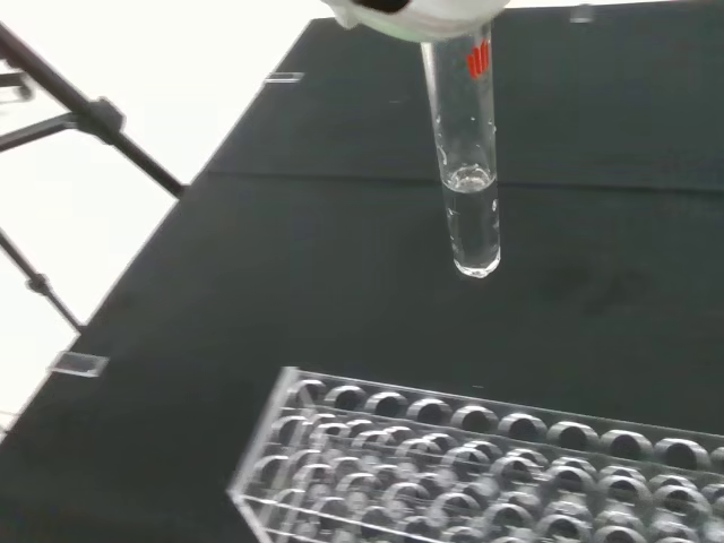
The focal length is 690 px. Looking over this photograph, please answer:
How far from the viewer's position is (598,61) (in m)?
0.727

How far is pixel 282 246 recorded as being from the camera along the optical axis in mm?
594

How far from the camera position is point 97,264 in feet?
3.683

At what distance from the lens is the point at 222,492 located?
42.9 cm

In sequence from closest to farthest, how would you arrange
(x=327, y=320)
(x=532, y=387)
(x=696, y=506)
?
(x=696, y=506) → (x=532, y=387) → (x=327, y=320)

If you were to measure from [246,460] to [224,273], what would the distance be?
19.0cm

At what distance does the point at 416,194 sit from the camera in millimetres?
616

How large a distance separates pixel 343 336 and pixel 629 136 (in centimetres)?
32.7

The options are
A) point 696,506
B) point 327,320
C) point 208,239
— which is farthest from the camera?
point 208,239

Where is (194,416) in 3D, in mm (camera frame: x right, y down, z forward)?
(-118, 99, 477)

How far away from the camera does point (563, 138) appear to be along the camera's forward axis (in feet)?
2.095

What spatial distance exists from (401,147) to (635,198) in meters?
0.224

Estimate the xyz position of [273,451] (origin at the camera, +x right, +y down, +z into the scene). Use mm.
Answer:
(-57, 112, 432)

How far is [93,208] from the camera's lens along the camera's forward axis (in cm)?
106.7

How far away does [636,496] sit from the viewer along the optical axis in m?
0.383

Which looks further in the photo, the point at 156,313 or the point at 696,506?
the point at 156,313

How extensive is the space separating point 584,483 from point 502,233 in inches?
8.87

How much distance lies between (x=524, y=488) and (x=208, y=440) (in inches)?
8.05

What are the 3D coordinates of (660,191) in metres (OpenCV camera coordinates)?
(0.238, -0.066, 0.564)

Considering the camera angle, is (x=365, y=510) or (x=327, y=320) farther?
(x=327, y=320)

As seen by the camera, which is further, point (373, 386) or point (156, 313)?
point (156, 313)

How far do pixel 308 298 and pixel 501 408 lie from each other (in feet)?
0.593

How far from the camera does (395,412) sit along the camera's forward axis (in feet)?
1.469
